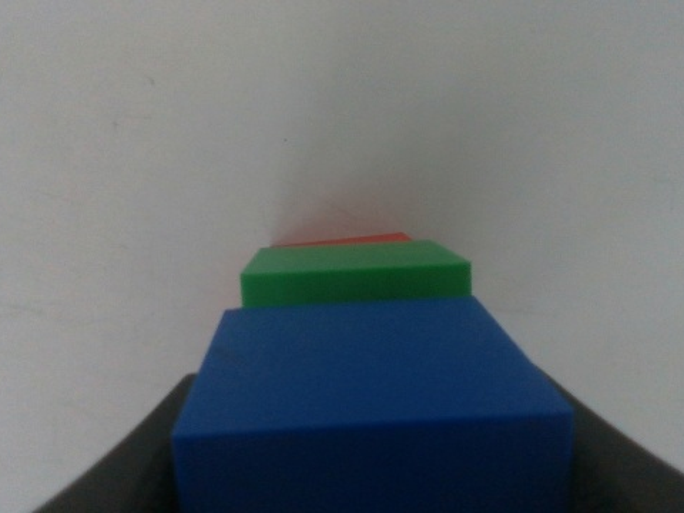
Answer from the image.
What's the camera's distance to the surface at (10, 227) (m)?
Approx. 0.238 m
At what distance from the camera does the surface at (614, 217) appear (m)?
Approx. 0.240 m
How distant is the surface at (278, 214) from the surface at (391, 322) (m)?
Approx. 0.107 m
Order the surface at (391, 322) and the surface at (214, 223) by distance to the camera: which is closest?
The surface at (391, 322)
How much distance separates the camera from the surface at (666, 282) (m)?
Approx. 0.243 m
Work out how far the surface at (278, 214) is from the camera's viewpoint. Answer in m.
Approx. 0.238 m
